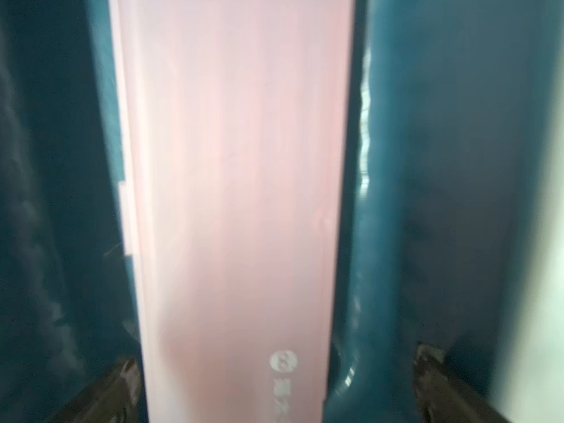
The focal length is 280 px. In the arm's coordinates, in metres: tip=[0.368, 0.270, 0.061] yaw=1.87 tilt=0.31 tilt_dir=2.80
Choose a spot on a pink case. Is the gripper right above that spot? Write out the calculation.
Pink case: pixel (233, 35)
Going straight down, the gripper lands at: (269, 339)
Offset right in the image ≈ -0.011 m
Offset up in the image ≈ 0.102 m
Image right, in the arm's axes = (cos(yaw), sin(yaw)) = (cos(1.87), sin(1.87)) = (-0.295, 0.956)
Image up, in the arm's axes = (-sin(yaw), cos(yaw)) = (-0.956, -0.295)
Move = offset right × image right + offset up × image up = -0.011 × (-0.295, 0.956) + 0.102 × (-0.956, -0.295) = (-0.094, -0.041) m
Target = tip + move = (0.368, 0.270) + (-0.094, -0.041) = (0.274, 0.229) m
Length of the move = √((-0.094)² + (-0.041)²) = 0.103 m
Lined up (within 0.02 m)? 0.103 ≥ 0.02, so no
